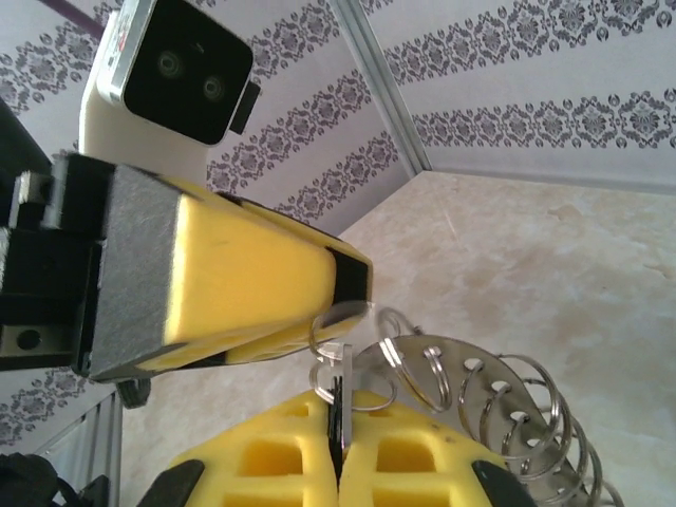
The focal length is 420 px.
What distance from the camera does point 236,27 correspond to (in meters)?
0.691

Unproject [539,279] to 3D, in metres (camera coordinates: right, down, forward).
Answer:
(0.221, 0.024, 0.456)

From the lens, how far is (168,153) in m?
0.158

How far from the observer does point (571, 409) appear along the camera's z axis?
326mm

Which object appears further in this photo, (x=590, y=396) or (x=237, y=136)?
(x=237, y=136)

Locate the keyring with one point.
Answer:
(507, 390)

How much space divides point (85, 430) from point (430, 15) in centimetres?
86.7

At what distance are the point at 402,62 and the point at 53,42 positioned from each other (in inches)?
21.78

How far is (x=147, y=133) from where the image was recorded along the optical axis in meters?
0.152

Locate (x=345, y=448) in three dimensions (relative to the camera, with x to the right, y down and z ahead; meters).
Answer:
(0.001, 0.031, 0.067)

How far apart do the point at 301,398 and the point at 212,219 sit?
4.3 cm

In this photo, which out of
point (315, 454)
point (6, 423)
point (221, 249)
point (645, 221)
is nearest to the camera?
point (315, 454)

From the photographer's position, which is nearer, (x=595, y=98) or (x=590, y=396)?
(x=590, y=396)

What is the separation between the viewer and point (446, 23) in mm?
617

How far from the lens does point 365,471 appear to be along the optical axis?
61 millimetres

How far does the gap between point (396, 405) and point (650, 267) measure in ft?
1.393

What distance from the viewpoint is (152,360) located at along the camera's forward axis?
3.71 inches

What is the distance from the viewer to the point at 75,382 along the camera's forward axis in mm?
711
